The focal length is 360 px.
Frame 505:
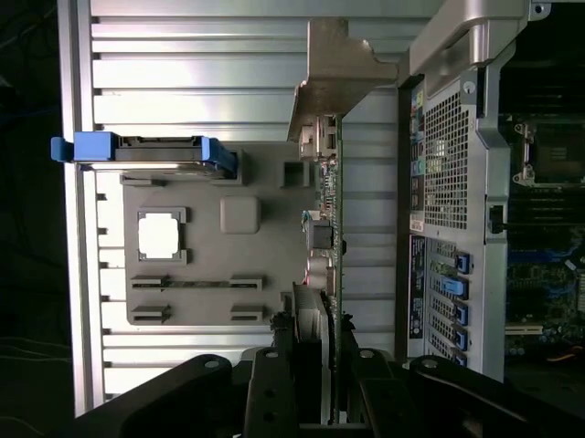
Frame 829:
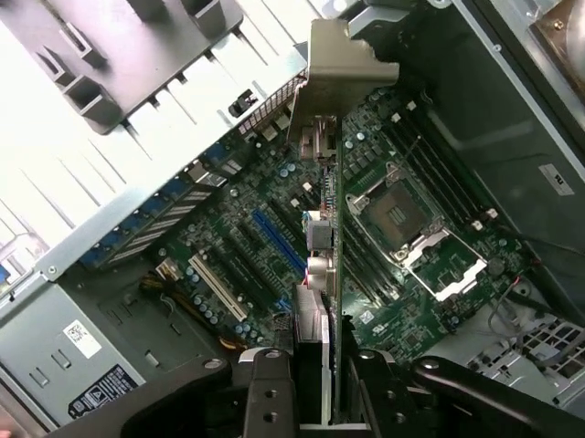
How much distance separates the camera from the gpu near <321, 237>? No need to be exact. 0.14 metres.
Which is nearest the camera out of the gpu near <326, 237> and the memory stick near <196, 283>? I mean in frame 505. The gpu.
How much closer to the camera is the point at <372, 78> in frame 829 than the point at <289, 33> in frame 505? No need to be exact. 0.31 metres.
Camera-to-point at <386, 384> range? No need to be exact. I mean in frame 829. 0.09 metres.
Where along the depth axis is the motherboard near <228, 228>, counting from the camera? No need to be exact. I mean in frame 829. 0.39 metres.
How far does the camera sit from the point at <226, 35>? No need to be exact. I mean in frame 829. 0.39 metres.
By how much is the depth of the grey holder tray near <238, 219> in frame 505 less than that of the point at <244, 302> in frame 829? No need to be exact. 0.12 metres.
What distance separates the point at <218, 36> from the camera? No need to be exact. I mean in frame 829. 0.39 metres.
